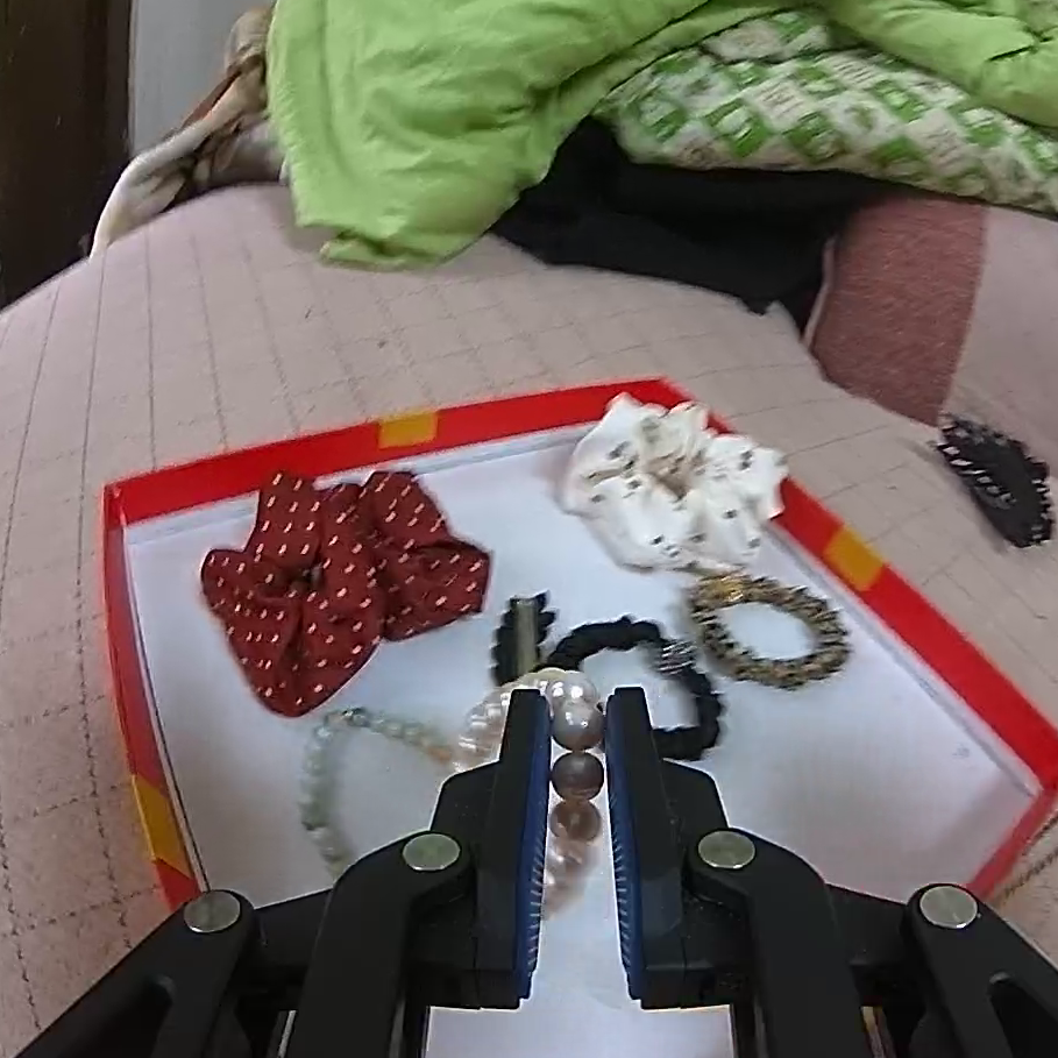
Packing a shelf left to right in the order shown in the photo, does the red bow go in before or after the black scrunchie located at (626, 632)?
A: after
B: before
B
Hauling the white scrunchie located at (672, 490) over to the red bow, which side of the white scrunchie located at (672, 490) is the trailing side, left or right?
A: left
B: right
B
